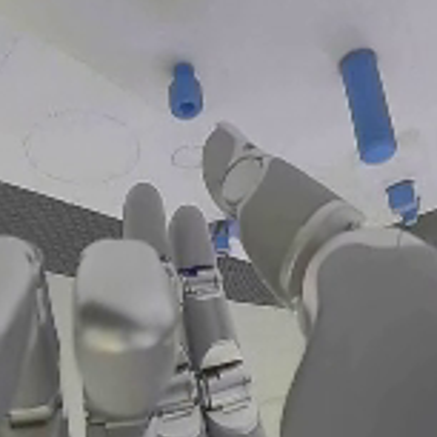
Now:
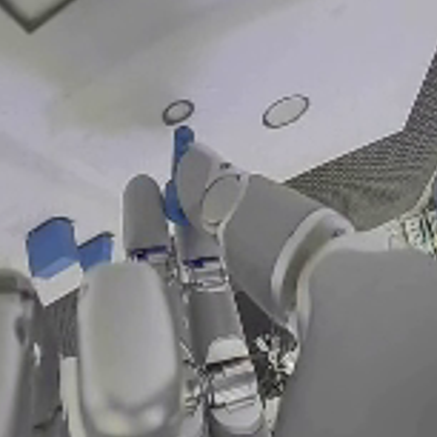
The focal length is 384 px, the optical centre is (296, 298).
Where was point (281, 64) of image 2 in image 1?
out of view
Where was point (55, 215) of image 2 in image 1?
[408, 175]
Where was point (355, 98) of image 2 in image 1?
out of view
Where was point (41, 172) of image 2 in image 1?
[422, 148]
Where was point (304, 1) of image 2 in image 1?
out of view
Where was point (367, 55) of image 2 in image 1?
out of view
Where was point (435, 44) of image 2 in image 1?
out of view
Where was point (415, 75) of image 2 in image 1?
out of view
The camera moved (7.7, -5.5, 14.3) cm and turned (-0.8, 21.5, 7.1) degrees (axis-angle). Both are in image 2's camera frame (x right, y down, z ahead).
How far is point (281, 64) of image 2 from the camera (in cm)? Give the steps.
In image 1: out of view, so can't triangulate
Depth ≈ 13.7 cm
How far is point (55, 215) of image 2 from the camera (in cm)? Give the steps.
In image 1: (408, 175)
Lens distortion: too large to triangulate
Depth ≈ 15.6 cm
